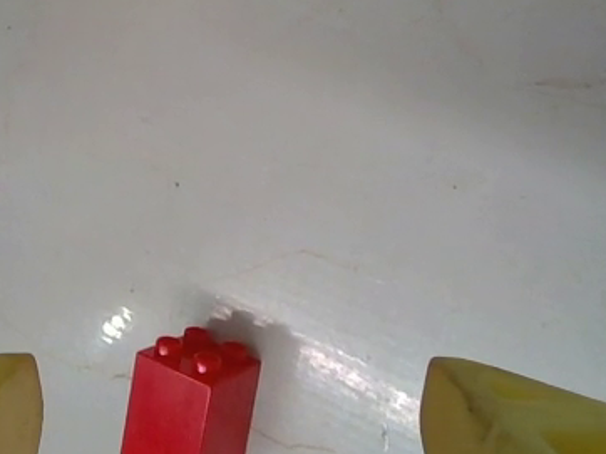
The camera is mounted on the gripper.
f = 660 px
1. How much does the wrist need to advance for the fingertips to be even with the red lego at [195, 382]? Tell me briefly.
Close to 8.4 centimeters.
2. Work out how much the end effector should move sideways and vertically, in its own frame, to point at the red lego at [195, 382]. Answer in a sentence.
The gripper should go 1.1 centimeters left and 8.6 centimeters down.
